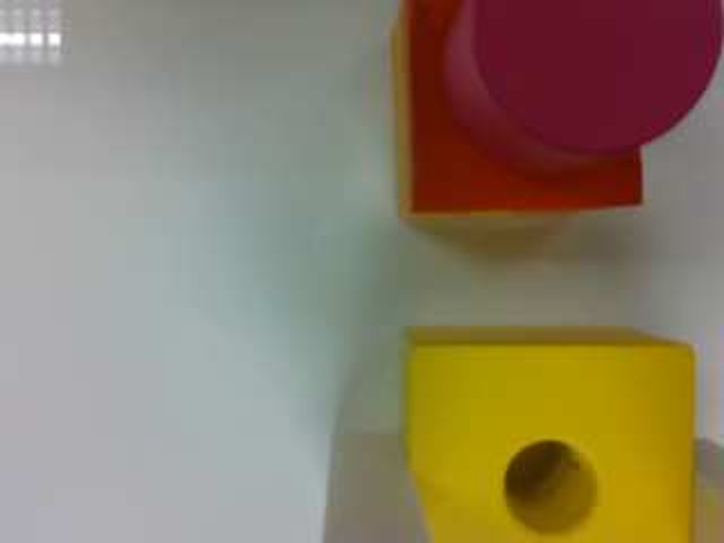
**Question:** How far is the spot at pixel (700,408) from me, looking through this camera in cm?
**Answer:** 15.4 centimeters

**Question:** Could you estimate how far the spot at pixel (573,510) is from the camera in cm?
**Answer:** 12.9 centimeters

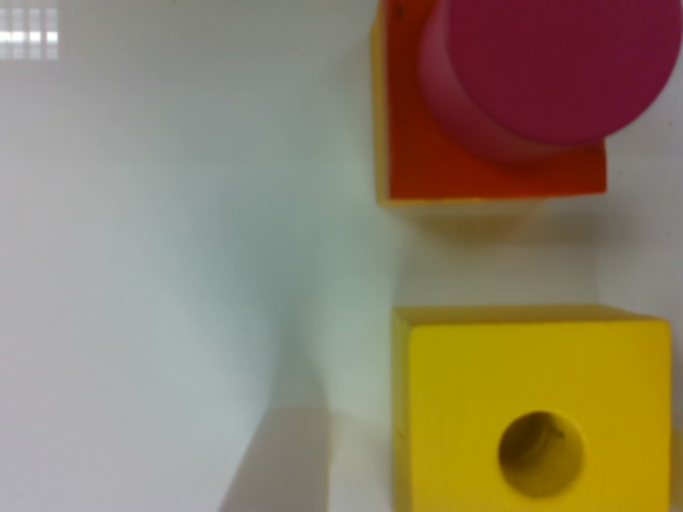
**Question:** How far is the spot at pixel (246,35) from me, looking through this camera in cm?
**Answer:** 14.7 centimeters

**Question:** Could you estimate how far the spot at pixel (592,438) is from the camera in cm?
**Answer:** 12.4 centimeters

